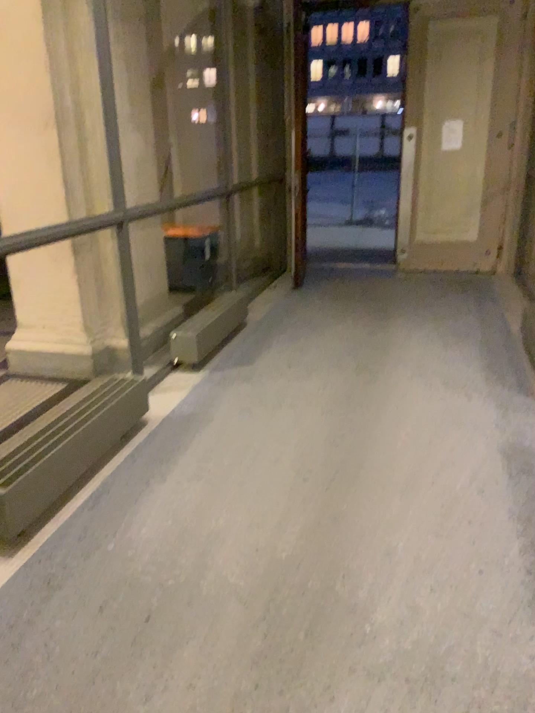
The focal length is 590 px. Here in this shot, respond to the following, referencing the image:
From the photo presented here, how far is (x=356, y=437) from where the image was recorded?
3043 millimetres

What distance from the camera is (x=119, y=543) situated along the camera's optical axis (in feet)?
7.56

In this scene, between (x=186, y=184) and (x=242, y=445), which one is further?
(x=186, y=184)

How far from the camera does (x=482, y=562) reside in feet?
7.10

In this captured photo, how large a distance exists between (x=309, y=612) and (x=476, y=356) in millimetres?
2563

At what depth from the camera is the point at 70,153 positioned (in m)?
3.88

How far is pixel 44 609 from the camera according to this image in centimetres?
200

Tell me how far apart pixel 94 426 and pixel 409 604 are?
1.56 m

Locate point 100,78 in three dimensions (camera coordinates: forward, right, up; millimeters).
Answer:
(3805, -1069, 1744)

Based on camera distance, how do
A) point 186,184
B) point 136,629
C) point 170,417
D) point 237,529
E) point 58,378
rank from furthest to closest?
1. point 186,184
2. point 58,378
3. point 170,417
4. point 237,529
5. point 136,629

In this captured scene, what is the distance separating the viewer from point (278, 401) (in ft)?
11.3

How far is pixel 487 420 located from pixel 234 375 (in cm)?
155

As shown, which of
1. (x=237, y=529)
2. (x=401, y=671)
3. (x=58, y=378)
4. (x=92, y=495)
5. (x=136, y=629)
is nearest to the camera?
(x=401, y=671)

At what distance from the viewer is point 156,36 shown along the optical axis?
4.24 m

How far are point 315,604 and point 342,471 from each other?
2.77 ft

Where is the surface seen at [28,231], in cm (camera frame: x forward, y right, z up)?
(265, -107, 53)

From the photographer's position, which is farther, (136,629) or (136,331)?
(136,331)

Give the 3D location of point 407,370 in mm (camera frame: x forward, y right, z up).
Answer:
(3828, 910, -141)

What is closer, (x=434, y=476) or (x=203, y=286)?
(x=434, y=476)

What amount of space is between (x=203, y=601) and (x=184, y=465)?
2.88 feet

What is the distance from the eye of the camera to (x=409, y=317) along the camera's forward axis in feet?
15.8

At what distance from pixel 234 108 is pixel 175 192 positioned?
92 cm

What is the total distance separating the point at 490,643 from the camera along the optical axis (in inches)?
71.9
